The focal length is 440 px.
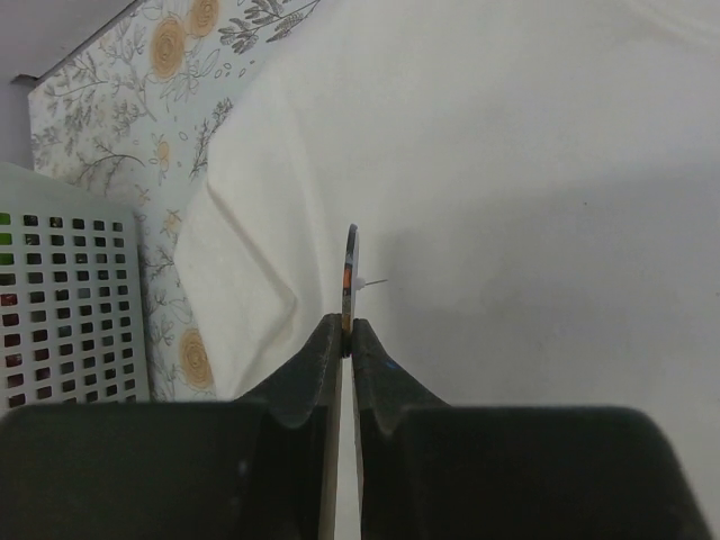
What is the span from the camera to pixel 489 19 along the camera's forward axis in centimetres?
16.3

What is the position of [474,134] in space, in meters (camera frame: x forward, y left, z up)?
(0.169, -0.047, 0.054)

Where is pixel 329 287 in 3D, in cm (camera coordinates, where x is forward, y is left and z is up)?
(20.7, 1.0, -0.6)

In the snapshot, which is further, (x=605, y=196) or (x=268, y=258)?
(x=268, y=258)

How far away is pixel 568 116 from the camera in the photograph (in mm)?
149

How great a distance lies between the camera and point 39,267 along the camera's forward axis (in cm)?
24.0

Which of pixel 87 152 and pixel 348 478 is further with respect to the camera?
pixel 87 152

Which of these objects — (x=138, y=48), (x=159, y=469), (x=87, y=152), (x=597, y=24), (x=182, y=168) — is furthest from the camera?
(x=87, y=152)

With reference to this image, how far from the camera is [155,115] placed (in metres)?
0.295

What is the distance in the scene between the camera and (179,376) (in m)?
0.294

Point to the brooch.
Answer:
(350, 264)

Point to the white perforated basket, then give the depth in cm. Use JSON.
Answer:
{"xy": [69, 304], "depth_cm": 25.4}

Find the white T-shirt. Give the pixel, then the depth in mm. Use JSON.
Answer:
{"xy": [540, 168], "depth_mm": 155}

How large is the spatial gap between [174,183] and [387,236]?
16.5 cm

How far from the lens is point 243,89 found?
0.244 meters

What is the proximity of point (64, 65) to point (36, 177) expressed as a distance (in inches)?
7.51

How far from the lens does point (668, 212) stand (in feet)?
0.440

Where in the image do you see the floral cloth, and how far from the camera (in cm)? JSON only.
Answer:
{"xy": [147, 102], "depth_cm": 30.0}

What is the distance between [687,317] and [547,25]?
107mm

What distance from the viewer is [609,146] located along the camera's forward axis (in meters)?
0.142

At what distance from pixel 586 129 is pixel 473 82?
0.151 ft
